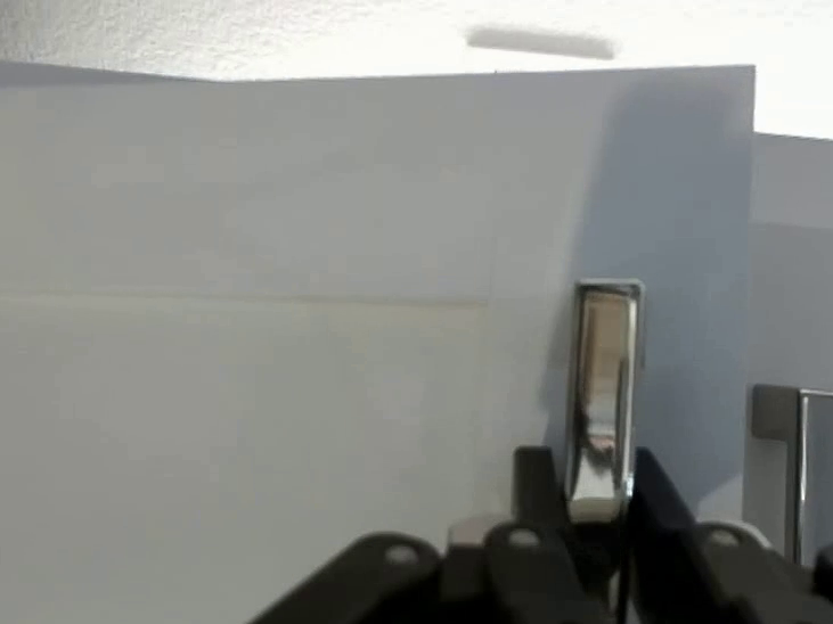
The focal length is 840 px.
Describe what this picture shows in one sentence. A black gripper reaches up to a shiny metal handle on a white cabinet door, with another metal handle partly visible at the right edge.
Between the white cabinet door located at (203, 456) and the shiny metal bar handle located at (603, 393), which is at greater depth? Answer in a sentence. Comparing the white cabinet door located at (203, 456) with the shiny metal bar handle located at (603, 393), the object at greater depth is the white cabinet door.
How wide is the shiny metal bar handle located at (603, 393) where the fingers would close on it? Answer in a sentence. The estimated width of the shiny metal bar handle located at (603, 393) is 11 millimetres.
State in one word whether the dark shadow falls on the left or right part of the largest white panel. Right
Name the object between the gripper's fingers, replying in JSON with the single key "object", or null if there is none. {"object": "shiny metal handle"}
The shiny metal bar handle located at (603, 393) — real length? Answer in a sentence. At its longest, the shiny metal bar handle located at (603, 393) measures roughly 43 millimetres.
